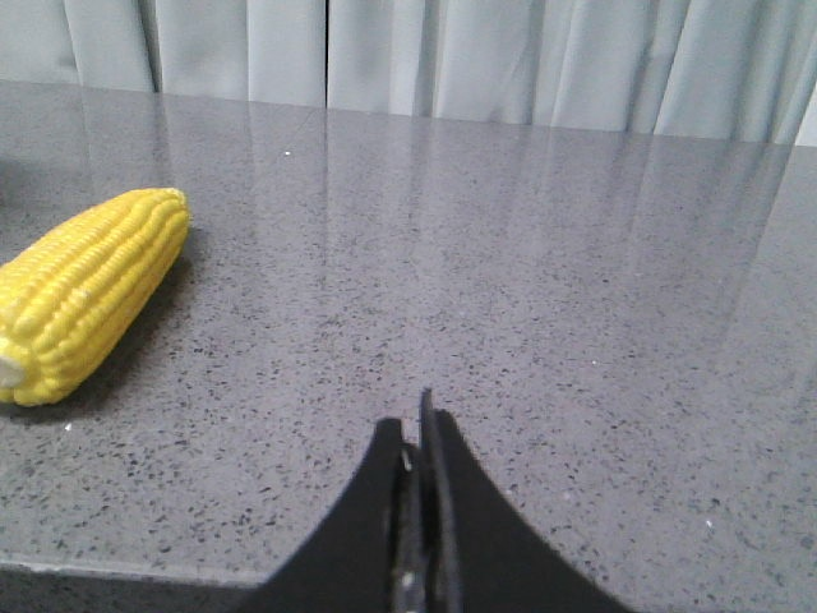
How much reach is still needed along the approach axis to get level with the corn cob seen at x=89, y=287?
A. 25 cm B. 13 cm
B
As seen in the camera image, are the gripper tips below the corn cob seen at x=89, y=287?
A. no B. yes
B
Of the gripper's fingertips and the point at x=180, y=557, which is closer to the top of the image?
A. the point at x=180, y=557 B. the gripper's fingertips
B
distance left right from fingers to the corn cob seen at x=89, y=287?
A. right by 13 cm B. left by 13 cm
B
